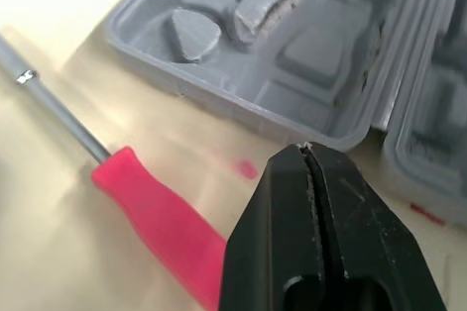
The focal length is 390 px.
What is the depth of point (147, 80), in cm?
18.3
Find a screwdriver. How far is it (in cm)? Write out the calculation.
Position in the image: (185, 244)
Edges: (92, 180), (128, 146)
Size in pixels = √((128 - 92)² + (180 - 146)²) = 50 px
Actual size ≈ 1.8 cm
Depth = focal length × actual size / size in pixels = 390 × 1.8 / 50 = 14.0 cm
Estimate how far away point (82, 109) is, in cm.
17.1
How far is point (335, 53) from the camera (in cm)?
19.7
